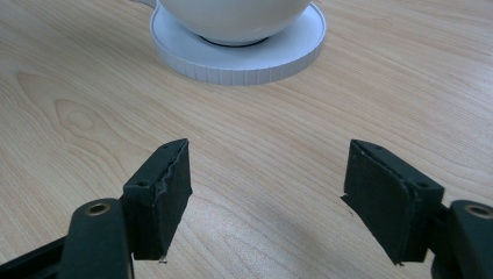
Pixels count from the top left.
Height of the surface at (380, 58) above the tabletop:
0.000 m
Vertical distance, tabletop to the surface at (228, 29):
0.039 m
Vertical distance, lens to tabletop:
0.136 m
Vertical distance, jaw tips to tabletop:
0.043 m
